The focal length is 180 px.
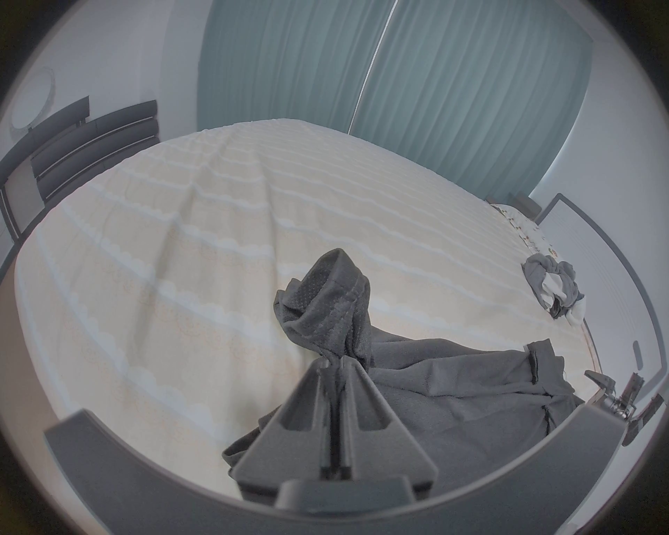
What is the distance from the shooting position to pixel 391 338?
0.519 feet

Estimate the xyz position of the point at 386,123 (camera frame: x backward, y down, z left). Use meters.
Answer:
(-1.113, -1.091, -0.396)

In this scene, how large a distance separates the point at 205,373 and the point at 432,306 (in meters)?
0.242

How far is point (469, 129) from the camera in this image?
941 millimetres

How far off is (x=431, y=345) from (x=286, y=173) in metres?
0.377

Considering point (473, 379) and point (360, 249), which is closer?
point (473, 379)

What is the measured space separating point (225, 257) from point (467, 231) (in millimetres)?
573

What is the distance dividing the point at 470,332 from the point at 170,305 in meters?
0.332

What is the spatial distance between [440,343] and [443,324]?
44 mm

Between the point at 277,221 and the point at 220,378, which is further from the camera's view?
the point at 277,221

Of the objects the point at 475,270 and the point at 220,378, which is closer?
the point at 220,378

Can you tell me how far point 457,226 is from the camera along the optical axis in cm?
43.1

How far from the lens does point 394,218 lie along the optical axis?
0.332 metres

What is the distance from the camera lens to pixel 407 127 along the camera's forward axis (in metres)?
1.092

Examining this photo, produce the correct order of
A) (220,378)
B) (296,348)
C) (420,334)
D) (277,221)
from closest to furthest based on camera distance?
(220,378)
(296,348)
(420,334)
(277,221)

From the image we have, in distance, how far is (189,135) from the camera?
14.91 inches

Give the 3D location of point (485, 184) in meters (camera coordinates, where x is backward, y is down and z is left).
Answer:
(-1.176, -0.718, -1.305)

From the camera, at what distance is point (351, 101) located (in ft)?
3.456

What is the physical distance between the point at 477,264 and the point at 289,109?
5.533 ft

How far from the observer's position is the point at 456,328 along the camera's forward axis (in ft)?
0.641

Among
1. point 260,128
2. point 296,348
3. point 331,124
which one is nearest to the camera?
point 296,348

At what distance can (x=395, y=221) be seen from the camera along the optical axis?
32.6 cm

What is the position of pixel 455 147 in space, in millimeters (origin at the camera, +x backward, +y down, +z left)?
(-1077, -938, -945)
